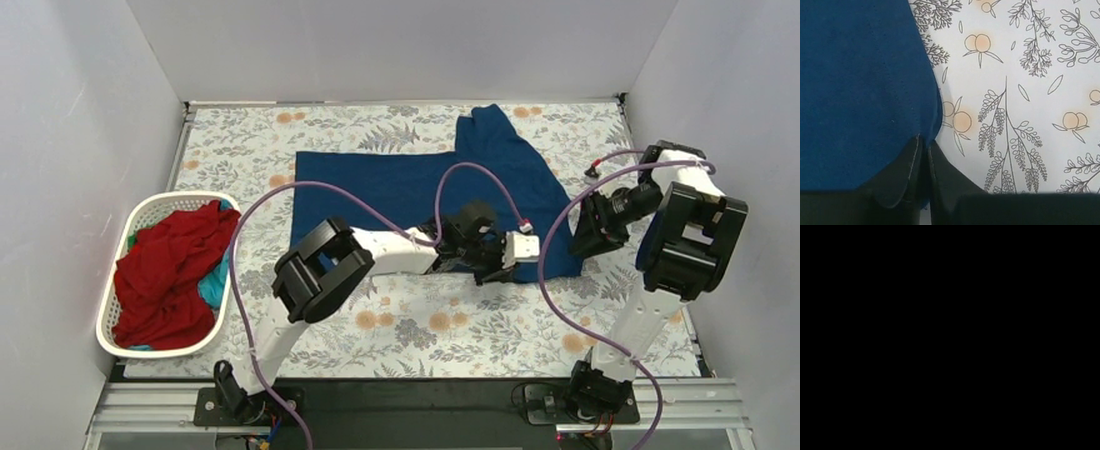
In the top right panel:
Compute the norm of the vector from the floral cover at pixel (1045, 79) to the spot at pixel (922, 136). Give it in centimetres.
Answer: About 7.6 cm
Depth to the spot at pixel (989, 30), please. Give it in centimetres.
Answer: About 16.5 cm
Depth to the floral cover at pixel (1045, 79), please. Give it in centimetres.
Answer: About 16.2 cm
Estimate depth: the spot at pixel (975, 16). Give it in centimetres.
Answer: About 16.6 cm
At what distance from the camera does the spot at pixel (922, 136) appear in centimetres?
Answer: About 15.0 cm
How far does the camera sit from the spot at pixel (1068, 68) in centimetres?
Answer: About 16.3 cm
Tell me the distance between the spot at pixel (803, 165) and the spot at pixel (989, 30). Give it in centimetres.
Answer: About 13.1 cm
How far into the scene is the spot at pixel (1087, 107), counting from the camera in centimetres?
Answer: About 16.1 cm
